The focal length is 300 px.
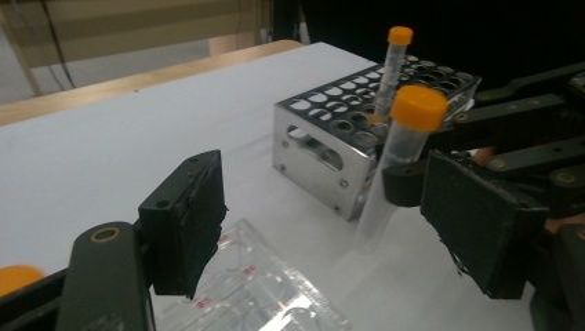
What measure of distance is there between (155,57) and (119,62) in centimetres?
24.8

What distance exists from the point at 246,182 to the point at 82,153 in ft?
0.578

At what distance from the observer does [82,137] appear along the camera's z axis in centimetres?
32.9

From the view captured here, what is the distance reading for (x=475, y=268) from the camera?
0.074m

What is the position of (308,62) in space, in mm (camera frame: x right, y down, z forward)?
(32, -186, 543)

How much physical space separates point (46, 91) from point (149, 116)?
1.342 m

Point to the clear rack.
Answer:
[268, 293]

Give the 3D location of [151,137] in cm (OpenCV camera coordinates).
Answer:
(-15.9, -3.1, 33.8)

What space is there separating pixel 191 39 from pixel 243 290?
5.508ft

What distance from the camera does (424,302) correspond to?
0.692ft

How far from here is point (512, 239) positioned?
2.52 inches

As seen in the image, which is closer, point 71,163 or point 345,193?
point 345,193

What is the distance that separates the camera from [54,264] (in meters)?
0.212

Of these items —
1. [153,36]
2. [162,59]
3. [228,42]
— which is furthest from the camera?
[162,59]

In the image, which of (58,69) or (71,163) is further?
(58,69)

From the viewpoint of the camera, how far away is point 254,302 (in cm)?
13.3

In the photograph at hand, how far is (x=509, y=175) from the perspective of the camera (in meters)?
0.120

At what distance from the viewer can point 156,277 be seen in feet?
0.239
